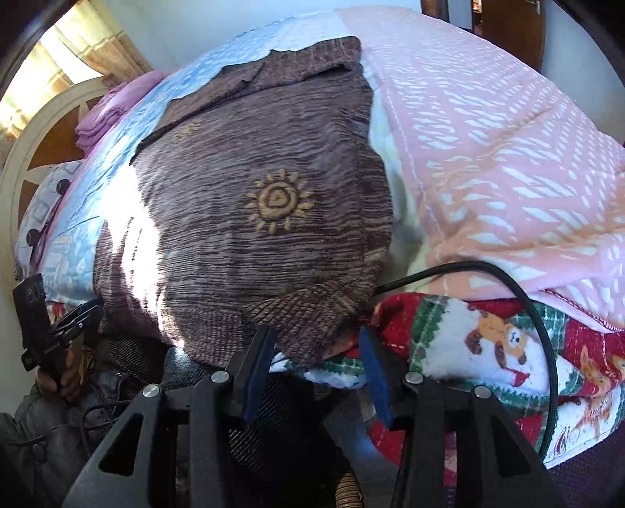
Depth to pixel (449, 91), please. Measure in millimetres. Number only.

184

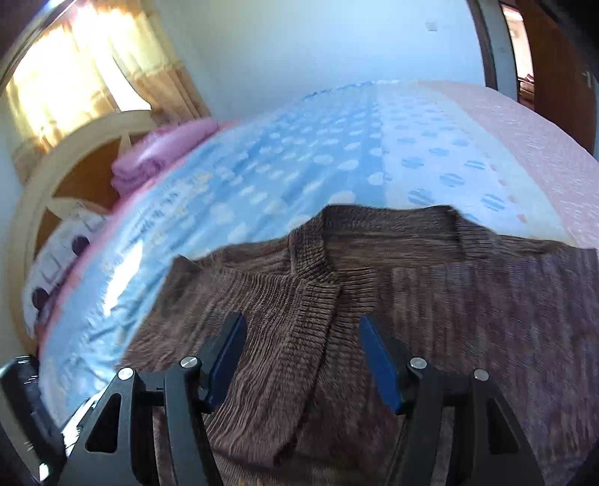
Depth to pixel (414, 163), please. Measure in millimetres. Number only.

254

